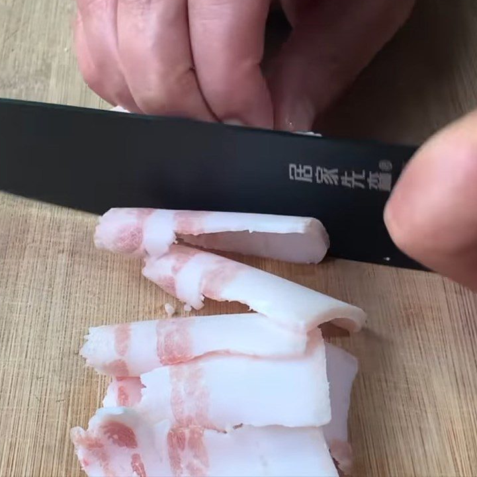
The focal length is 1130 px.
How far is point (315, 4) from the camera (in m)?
0.342
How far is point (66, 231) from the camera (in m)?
0.323
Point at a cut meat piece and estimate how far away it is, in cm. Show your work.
Pixel: (212, 232)
Edge pixels: (96, 228), (329, 240)
Size in pixels = √((329 − 96)² + (240 − 228)²) = 233 px
Real size ≈ 6.4 cm
Depth = focal length × real size / size in pixels = 1130 × 6.4 / 233 = 31.0 cm
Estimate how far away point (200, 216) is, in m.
0.310
